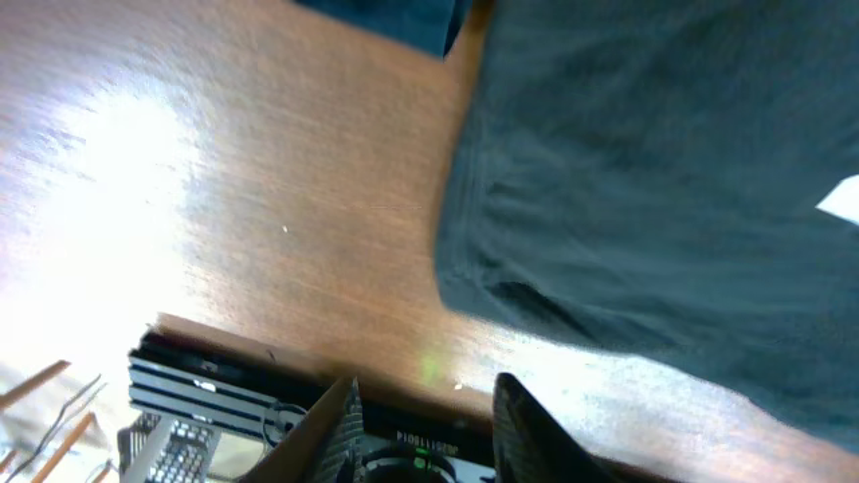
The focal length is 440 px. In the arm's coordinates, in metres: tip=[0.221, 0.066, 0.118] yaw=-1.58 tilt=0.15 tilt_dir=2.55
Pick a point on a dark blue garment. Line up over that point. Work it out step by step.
Dark blue garment: pixel (422, 22)
Where the gripper would land: (453, 162)
Offset right in the picture ≈ -0.012 m
Offset up in the picture ≈ 0.062 m
Picture right, in the arm's axes = (cos(yaw), sin(yaw)) = (cos(-1.58), sin(-1.58)) = (-0.009, -1.000)
Picture up, in the arm's axes = (-sin(yaw), cos(yaw)) = (1.000, -0.009)
Move = offset right · picture right + offset up · picture up = -0.012 · (-0.009, -1.000) + 0.062 · (1.000, -0.009) = (0.062, 0.011) m
Target = tip + move = (0.221, 0.066) + (0.062, 0.011) = (0.283, 0.077) m
Distance to move = √(0.062² + 0.011²) = 0.063 m
Lined up already (within 0.02 m)? 0.063 ≥ 0.02, so no
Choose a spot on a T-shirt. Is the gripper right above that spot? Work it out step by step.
T-shirt: pixel (658, 149)
Where the gripper would land: (453, 162)
Offset right in the picture ≈ 0.091 m
Offset up in the picture ≈ 0.010 m
Picture right, in the arm's axes = (cos(yaw), sin(yaw)) = (cos(-1.58), sin(-1.58)) = (-0.009, -1.000)
Picture up, in the arm's axes = (-sin(yaw), cos(yaw)) = (1.000, -0.009)
Move = offset right · picture right + offset up · picture up = 0.091 · (-0.009, -1.000) + 0.010 · (1.000, -0.009) = (0.009, -0.091) m
Target = tip + move = (0.221, 0.066) + (0.009, -0.091) = (0.230, -0.025) m
Distance to move = √(0.009² + (-0.091)²) = 0.091 m
Lined up (within 0.02 m)? 0.091 ≥ 0.02, so no
